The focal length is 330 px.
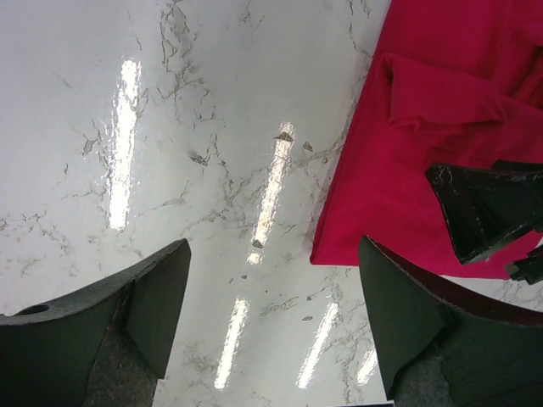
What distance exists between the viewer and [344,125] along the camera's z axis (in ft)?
0.824

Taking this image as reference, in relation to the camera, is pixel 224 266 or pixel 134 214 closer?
pixel 134 214

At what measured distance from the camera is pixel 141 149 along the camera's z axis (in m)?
0.224

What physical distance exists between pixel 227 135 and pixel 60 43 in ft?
0.359

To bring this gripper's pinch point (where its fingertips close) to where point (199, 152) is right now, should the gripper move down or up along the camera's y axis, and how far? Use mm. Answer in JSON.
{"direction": "up", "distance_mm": 56}

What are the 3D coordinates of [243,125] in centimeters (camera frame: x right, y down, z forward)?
(-2.3, -5.6, 23.3)

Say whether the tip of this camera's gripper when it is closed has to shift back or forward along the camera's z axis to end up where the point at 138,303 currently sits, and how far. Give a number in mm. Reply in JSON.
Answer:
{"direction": "back", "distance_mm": 55}

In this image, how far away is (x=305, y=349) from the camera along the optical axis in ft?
1.138

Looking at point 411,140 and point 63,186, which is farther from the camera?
point 411,140

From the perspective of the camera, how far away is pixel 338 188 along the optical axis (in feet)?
0.855

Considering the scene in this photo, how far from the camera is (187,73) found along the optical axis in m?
0.211

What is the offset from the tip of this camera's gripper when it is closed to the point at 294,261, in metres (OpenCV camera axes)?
(0.018, 0.031, 0.145)

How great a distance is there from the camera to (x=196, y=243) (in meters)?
0.264

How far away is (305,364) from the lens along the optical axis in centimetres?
35.7

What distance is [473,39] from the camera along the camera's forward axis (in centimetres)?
23.8

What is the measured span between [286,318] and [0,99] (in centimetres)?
27.5

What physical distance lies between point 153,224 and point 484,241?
226 millimetres

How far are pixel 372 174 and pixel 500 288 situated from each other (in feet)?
0.823

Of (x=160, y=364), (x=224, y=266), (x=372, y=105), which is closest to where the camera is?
(x=160, y=364)

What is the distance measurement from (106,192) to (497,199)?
25.7cm

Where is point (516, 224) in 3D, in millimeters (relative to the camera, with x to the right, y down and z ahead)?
(133, 11, 182)

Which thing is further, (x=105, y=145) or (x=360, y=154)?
(x=360, y=154)

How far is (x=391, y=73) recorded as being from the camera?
0.230 m

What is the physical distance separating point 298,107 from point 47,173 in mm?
175

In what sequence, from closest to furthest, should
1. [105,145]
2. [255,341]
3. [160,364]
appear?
[160,364] < [105,145] < [255,341]

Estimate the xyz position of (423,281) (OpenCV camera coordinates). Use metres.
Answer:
(0.042, 0.022, 0.095)

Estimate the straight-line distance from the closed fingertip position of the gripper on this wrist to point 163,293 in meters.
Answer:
0.053
